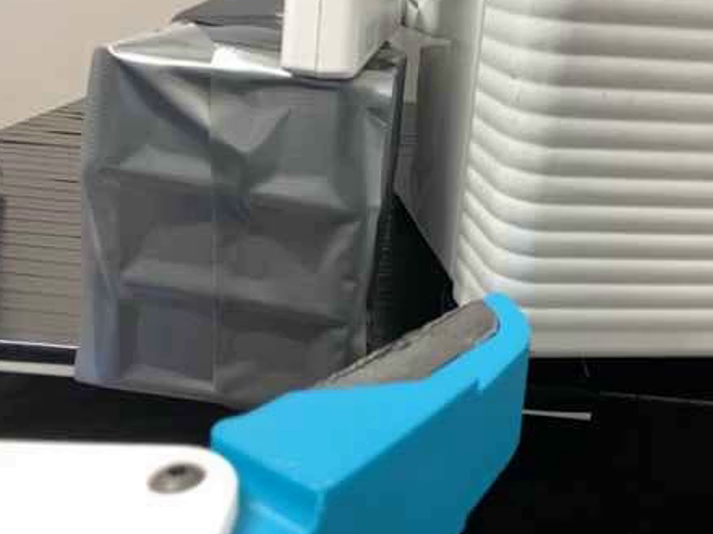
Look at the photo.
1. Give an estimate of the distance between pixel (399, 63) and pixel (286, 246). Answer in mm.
about 66 mm
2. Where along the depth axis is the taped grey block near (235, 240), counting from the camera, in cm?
about 21.3 cm
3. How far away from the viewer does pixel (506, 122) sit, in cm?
about 17.9 cm
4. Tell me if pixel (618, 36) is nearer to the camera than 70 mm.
no
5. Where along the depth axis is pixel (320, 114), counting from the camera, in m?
about 0.193 m
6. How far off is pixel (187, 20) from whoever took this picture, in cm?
about 24.2 cm
